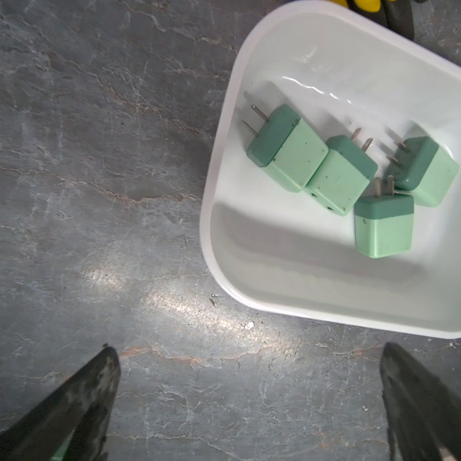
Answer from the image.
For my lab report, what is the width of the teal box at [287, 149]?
About 4.8 cm

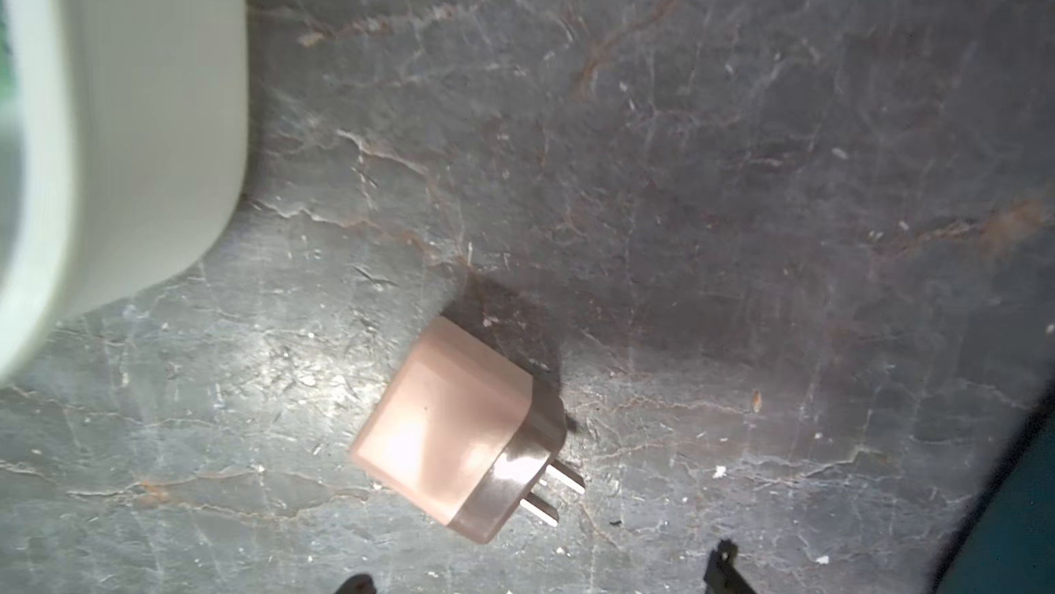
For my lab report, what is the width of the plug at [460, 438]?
About 4.5 cm

